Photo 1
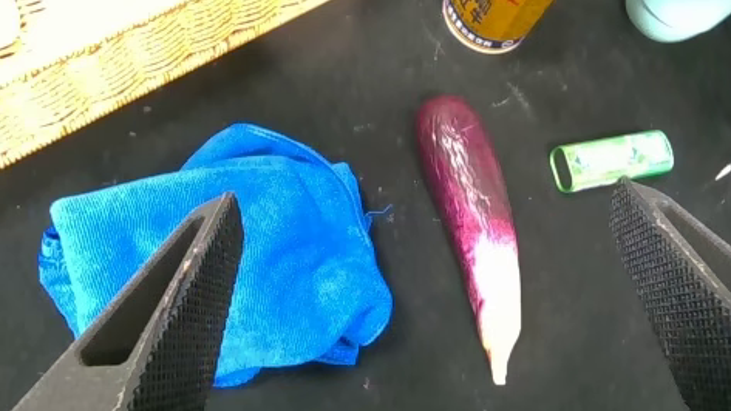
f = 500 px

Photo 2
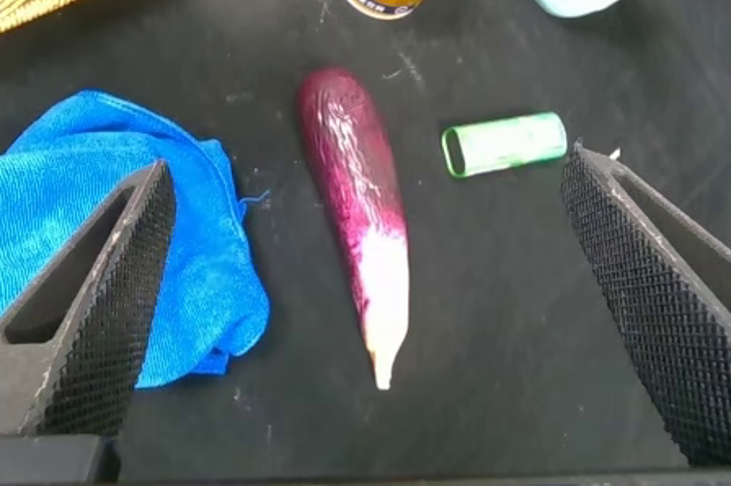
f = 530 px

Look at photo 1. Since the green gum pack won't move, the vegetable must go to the right in the image to meet it.
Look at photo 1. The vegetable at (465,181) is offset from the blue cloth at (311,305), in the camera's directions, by 8.2 cm right, 6.3 cm up and 4.7 cm forward.
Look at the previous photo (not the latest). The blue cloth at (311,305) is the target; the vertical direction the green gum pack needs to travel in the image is down.
